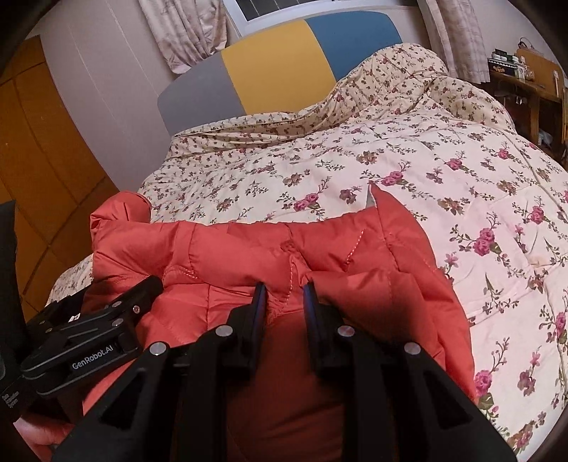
Estimate the true distance between the surface at (424, 81) and the surface at (291, 164).
Answer:
About 71.6 cm apart.
Need the farther of the surface at (122, 330) and the surface at (155, 121) from the camera.
Answer:
The surface at (155, 121) is the farther one.
How far into the scene is the surface at (424, 81), counting from the camera?
Answer:
51.2 cm.
What depth would a depth sensor at the camera report for the surface at (140, 245)?
Answer:
Somewhere near 13.6 cm.
Can you tell how far the surface at (242, 285) is from the camera?
Answer:
Somewhere near 12.8 cm.
How far is the surface at (140, 245) away from the surface at (155, 121)?
Answer:
My estimate is 134.0 cm.
Could you estimate how far the surface at (291, 164) is from the camera?
Answer:
Close to 29.6 cm.
What's the range from the camera to the surface at (112, 302)?
Answer:
I'd estimate 10.8 cm.
